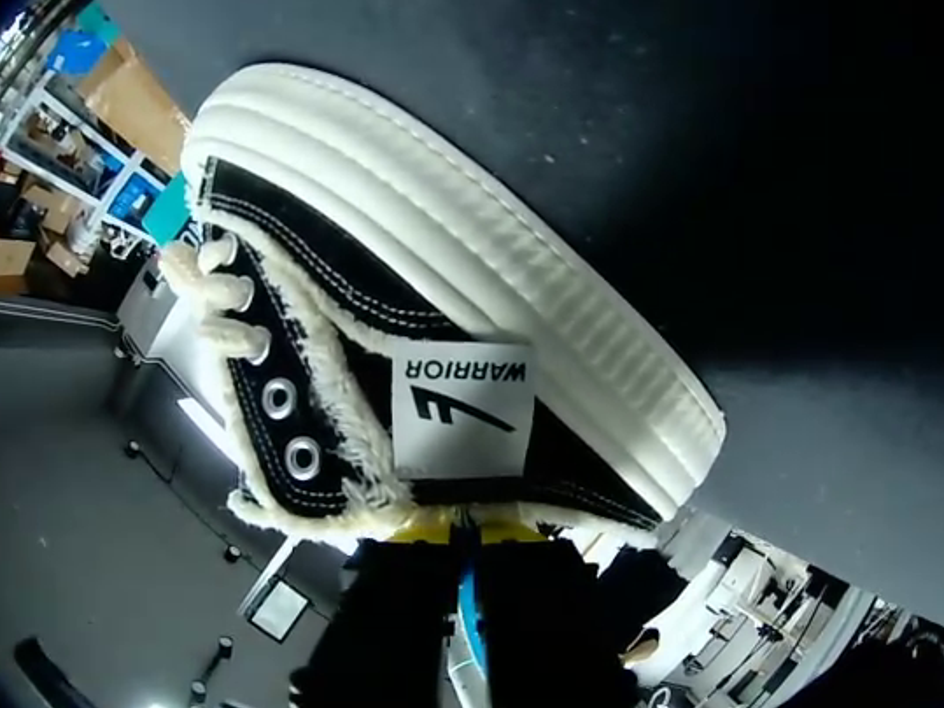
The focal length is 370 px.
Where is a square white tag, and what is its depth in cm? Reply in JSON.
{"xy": [461, 393], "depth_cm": 9.1}
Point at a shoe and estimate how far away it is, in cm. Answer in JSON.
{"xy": [359, 239], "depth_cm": 8.7}
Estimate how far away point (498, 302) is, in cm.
8.8
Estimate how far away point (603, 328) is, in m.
0.090
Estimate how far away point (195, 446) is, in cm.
267.1
